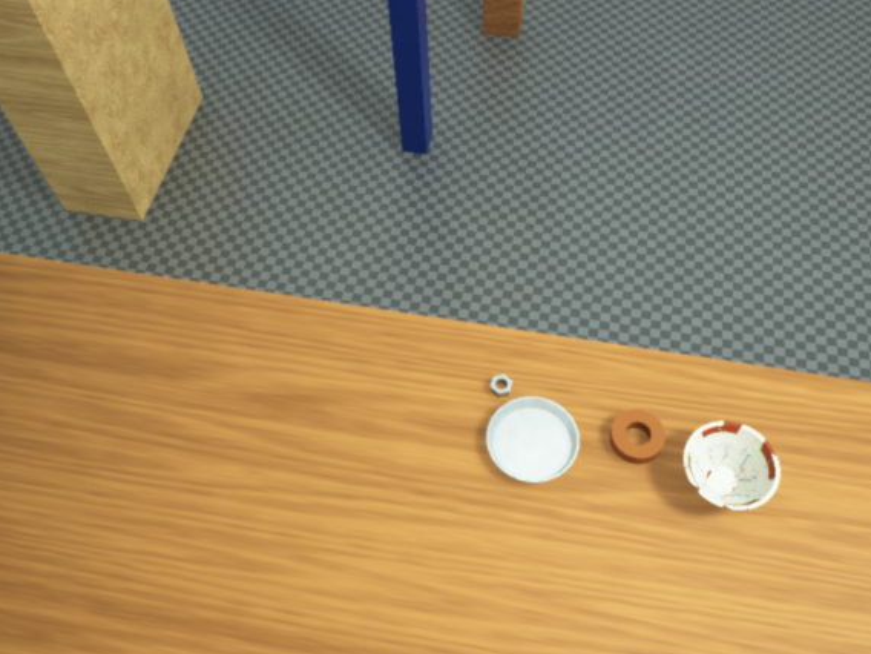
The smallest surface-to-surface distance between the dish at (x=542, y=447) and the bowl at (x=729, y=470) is 127 mm.
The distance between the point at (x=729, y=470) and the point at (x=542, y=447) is 232 mm.
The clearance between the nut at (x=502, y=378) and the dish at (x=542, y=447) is 16 mm.
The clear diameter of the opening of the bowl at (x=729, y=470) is 103 mm.
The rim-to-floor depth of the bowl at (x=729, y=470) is 48 mm.
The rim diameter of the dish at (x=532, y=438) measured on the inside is 111 mm.
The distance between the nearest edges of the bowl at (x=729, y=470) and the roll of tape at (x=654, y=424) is 37 mm.
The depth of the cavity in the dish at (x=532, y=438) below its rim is 15 mm.
